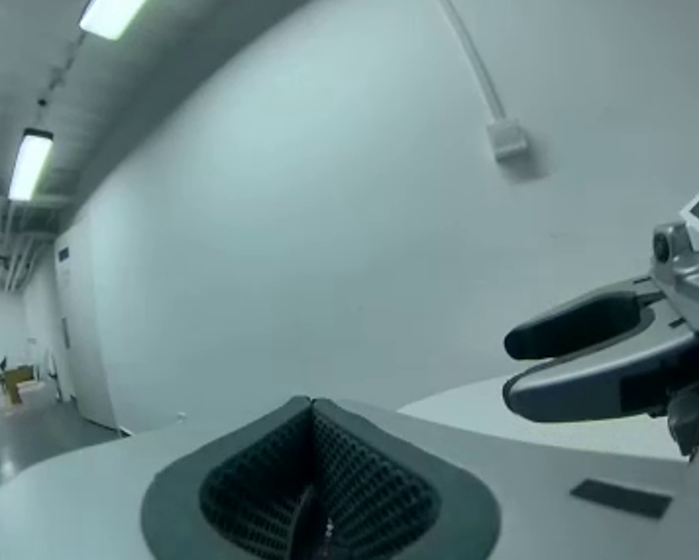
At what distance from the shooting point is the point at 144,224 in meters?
1.530

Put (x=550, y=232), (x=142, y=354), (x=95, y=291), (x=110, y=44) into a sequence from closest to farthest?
(x=550, y=232)
(x=110, y=44)
(x=142, y=354)
(x=95, y=291)

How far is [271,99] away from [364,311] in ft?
2.932

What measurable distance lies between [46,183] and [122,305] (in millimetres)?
1805

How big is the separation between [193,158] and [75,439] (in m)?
2.820

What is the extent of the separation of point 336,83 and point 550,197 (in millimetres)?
762

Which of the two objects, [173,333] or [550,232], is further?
[173,333]

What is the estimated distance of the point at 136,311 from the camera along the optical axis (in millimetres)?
1655

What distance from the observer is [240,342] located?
1231 millimetres

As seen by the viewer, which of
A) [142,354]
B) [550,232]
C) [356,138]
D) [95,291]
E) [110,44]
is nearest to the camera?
[550,232]

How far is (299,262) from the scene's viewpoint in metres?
1.052

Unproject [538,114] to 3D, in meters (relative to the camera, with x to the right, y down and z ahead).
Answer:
(0.515, -0.420, 0.668)

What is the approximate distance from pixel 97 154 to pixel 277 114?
6.793 ft

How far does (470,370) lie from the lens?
0.829 m

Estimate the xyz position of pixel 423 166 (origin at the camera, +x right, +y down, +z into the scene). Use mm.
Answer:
(219, -327, 827)

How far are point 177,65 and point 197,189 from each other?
0.850 m

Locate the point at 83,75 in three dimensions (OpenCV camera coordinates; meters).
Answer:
(-1.600, -1.241, 1.138)

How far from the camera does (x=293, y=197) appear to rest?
1.033 metres

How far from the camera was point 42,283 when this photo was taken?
292.6cm

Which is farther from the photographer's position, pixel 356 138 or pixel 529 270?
pixel 356 138

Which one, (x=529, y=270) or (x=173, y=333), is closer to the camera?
(x=529, y=270)

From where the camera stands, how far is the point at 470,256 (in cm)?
80.0

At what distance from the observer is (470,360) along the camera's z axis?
827mm
